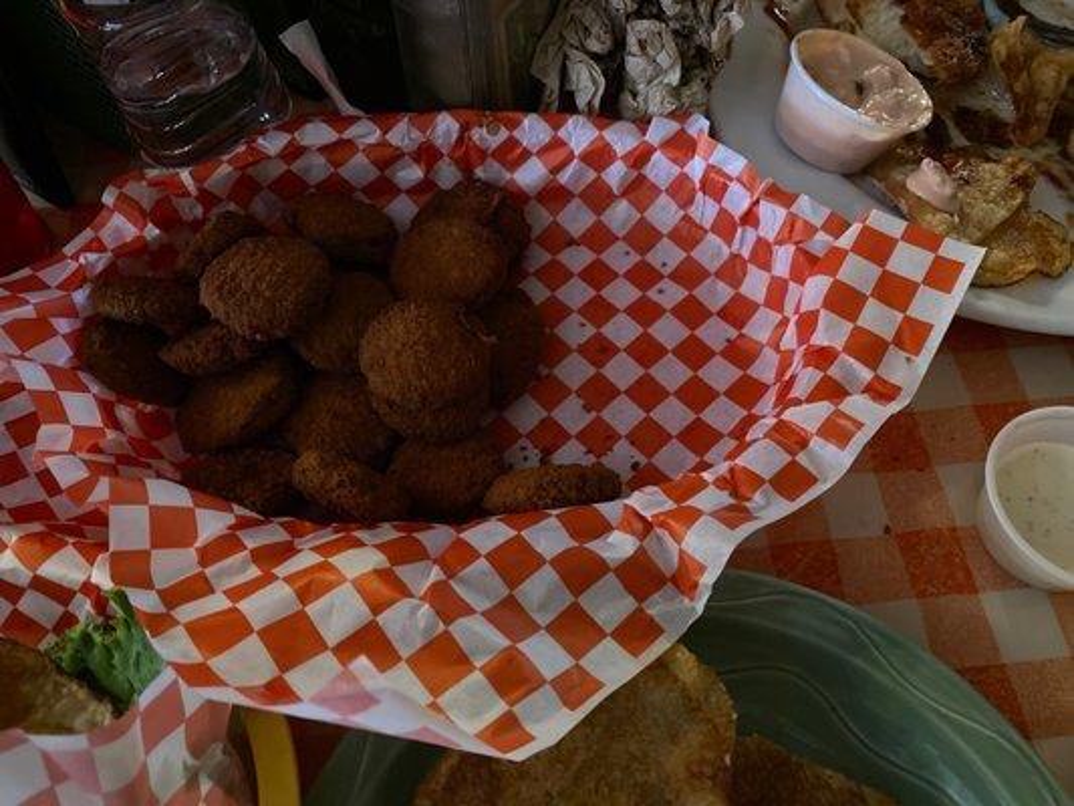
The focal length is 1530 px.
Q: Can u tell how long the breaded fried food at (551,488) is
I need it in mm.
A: 49 millimetres
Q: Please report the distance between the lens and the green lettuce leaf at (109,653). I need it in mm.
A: 487 millimetres
